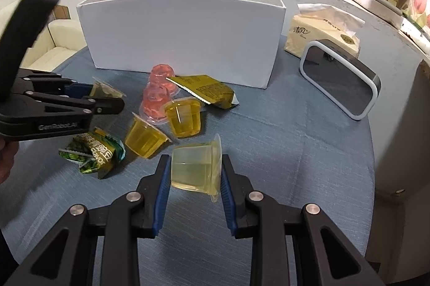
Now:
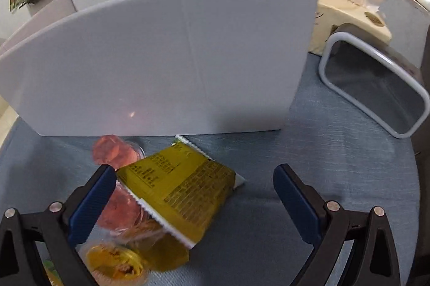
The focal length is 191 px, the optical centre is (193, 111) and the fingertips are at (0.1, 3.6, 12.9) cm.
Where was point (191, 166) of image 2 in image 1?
[211, 82]
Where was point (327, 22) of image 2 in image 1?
[312, 37]
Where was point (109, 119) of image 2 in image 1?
[153, 58]
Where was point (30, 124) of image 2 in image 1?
[91, 55]
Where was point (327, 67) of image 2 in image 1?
[304, 64]
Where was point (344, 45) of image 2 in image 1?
[322, 55]
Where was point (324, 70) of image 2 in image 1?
[302, 66]
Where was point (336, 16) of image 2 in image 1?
[318, 34]
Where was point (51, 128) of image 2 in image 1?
[108, 59]
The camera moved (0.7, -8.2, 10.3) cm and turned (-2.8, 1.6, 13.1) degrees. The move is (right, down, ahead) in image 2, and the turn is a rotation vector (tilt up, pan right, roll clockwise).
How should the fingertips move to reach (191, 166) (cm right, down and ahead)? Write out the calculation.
Same point in image 1: (211, 82)
Lens distortion: small
Corrected for the turn = (211, 82) rotated by (2.8, -1.6, -13.1) degrees = (198, 70)
Parallax in y = 70 - 166 = -96 px
Pixels from centre = 70 - 111 = -41 px
Depth = (focal length · move down - pixels from centre · move ahead) / parallax = (191 · (-8.2) - (-41) · 10.3) / (-96) = (-1566.2 - (-422.3)) / (-96) = -1143.9 / (-96) = 11.9 cm
Right of the camera = (x - centre x) · depth / focal length = (191 - 193) · 11.9 / 191 = -0.1 cm
Down from the camera = (y - centre y) · depth / focal length = (166 - 111) · 11.9 / 191 = 3.4 cm
From the fingertips = (right, down, depth) - fingertips = (-0.1, 3.4, 11.9) - (0.1, 3.6, 12.9) = (-0.2, -0.2, -1.0) cm
Would closing now pinch that exact spot? yes
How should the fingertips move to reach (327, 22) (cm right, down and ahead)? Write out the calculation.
Same point in image 1: (312, 37)
Lens distortion: too large to triangulate
Depth by eye ≈ 16.2 cm
Right of the camera ≈ 15.7 cm
Down from the camera ≈ -10.5 cm
From the fingertips = (right, down, depth) - fingertips = (15.7, -10.5, 16.2) - (0.1, 3.6, 12.9) = (15.6, -14.1, 3.3) cm
Would closing now pinch that exact spot? no
